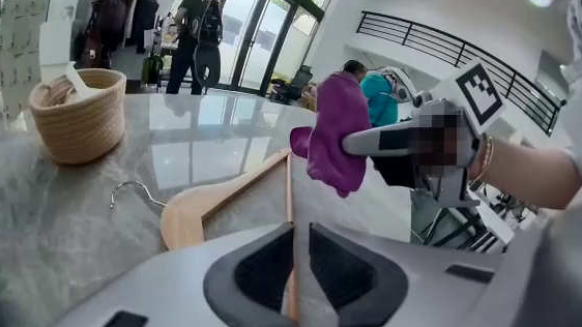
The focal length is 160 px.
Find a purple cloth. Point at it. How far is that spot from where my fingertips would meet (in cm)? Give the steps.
Where the fingertips would meet: at (310, 217), depth ≈ 11.0 cm
Purple cloth: at (343, 114), depth ≈ 17.6 cm
Ahead = object depth - fingertip depth = 17.6 - 11.0 = 6.6 cm
Right of the fingertips ≈ 4.3 cm
Down from the fingertips ≈ -9.0 cm
Total distance = √(ahead² + right² + down²) = √(6.6² + 4.3² + (-9.0)²) = 12.0 cm
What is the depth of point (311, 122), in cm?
69.8
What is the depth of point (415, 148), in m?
0.137
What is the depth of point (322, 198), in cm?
28.1
